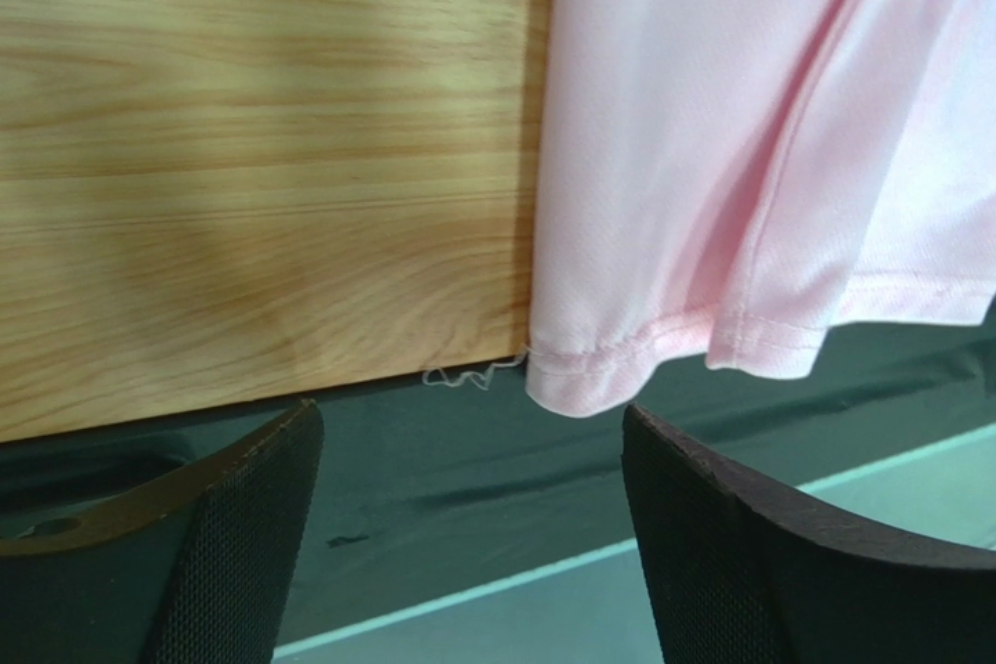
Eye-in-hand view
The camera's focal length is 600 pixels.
In this wrist-cam shot, is the pink cloth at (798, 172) on the left or the right side of the fingers?
=> Right.
How much farther forward along the gripper's pointing direction is the pink cloth than the fingertips? Give it in inches.
=> Around 2.2 inches.
